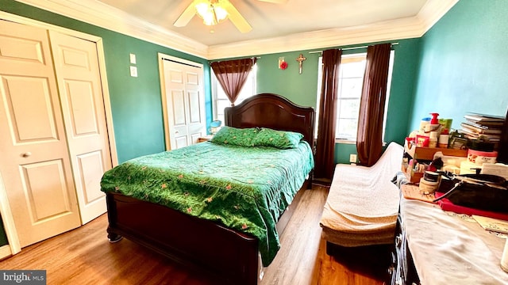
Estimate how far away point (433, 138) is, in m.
1.202
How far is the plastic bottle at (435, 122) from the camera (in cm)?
122.6
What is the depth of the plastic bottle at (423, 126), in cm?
127.7
